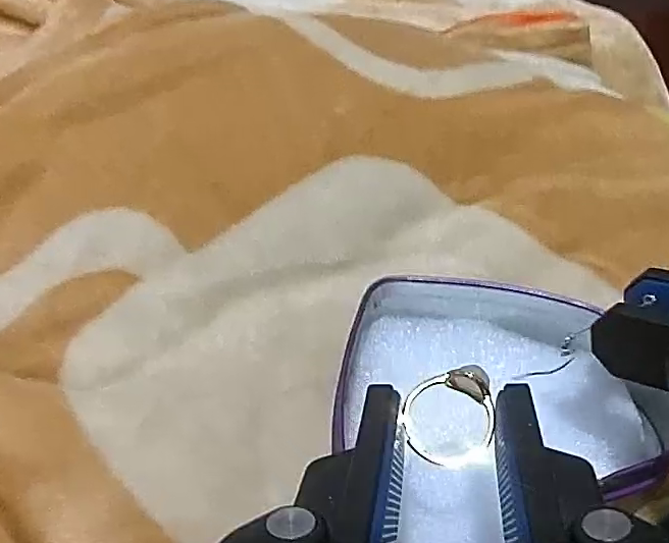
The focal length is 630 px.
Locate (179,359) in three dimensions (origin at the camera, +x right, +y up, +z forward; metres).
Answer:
(-0.050, -0.028, 0.198)

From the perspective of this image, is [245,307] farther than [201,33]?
No

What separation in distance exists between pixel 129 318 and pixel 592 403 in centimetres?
14.8

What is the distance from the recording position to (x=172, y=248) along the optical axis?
0.708 ft

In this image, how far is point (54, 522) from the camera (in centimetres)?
15.8

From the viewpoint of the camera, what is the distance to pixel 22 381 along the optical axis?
0.592 ft

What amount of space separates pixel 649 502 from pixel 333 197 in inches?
5.99

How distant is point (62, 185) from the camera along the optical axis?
22.0cm

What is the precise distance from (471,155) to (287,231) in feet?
0.297

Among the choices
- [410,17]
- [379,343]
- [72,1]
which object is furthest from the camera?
[410,17]

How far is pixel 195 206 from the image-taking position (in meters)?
0.222

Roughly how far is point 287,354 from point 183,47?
14.3 centimetres

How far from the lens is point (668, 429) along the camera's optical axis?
14.7 cm

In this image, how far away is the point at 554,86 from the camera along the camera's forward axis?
31.2 cm

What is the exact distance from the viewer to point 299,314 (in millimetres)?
213

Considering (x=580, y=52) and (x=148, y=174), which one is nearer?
(x=148, y=174)

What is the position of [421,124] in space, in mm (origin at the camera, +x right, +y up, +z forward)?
(36, 63, 261)

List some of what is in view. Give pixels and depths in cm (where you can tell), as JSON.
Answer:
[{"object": "purple heart-shaped box", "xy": [666, 441], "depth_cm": 14.5}, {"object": "gold ring", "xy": [451, 395]}, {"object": "patterned orange blanket", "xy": [93, 163], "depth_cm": 22.4}]
